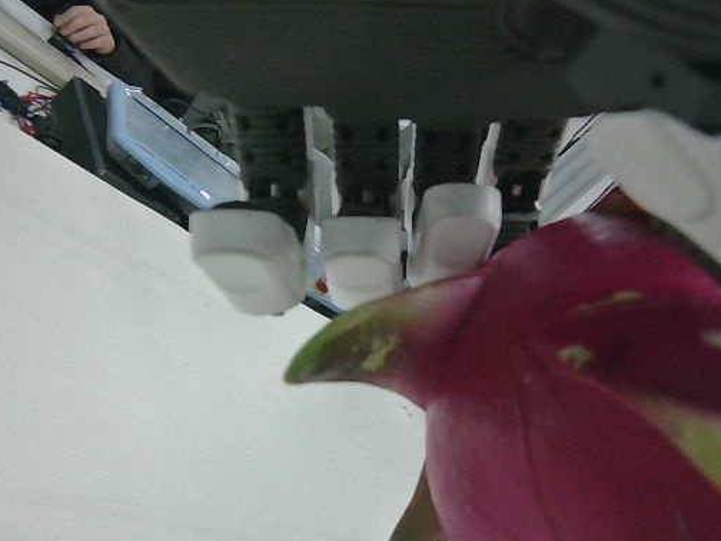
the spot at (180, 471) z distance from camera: 43.2 cm
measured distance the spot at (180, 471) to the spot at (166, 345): 12.7 cm
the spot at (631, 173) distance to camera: 8.5 cm
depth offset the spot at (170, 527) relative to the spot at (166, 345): -14.2 cm
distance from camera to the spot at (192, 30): 8.3 cm
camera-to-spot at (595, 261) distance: 10.2 cm
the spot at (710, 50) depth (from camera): 6.7 cm
